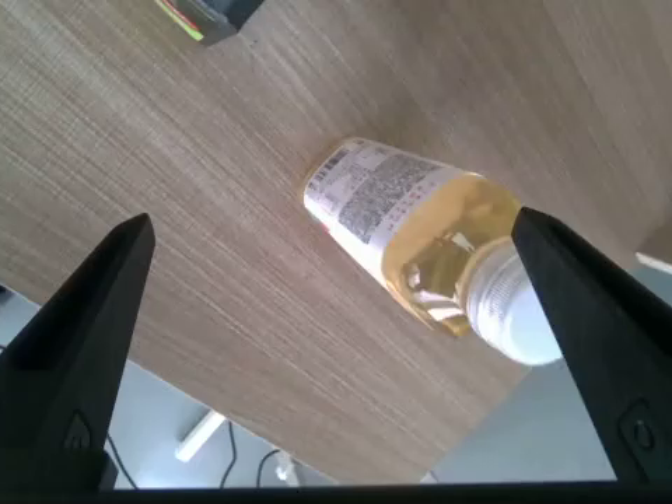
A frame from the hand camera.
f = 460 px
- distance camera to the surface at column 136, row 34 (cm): 22
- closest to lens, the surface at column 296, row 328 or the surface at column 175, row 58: surface at column 175, row 58
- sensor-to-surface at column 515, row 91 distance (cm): 31
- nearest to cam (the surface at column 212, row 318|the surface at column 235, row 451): surface at column 212, row 318
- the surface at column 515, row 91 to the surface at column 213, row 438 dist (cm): 119
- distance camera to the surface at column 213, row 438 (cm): 122
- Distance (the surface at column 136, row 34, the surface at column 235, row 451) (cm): 125
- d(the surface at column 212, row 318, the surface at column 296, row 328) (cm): 6
